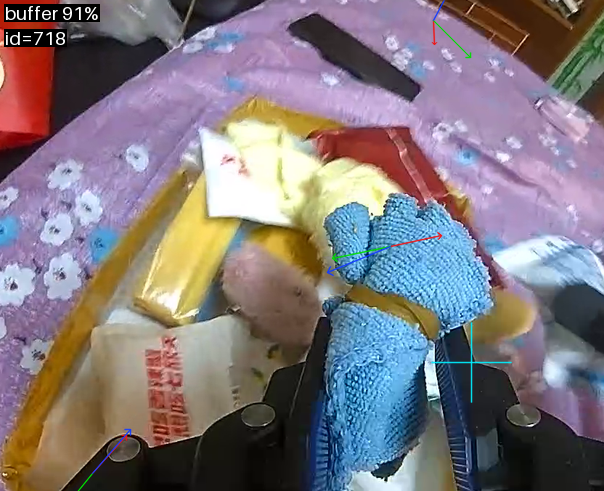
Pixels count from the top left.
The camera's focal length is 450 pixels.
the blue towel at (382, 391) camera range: 9.6 cm
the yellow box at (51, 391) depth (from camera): 15.7 cm
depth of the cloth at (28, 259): 20.7 cm
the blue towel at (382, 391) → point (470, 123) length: 47.8 cm
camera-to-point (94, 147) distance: 26.4 cm
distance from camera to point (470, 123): 49.8 cm
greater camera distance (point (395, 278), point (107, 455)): point (395, 278)
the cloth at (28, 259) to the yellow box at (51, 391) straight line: 8.3 cm
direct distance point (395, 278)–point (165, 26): 95.4 cm
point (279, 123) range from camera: 32.1 cm
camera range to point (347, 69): 44.1 cm
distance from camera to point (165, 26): 86.5 cm
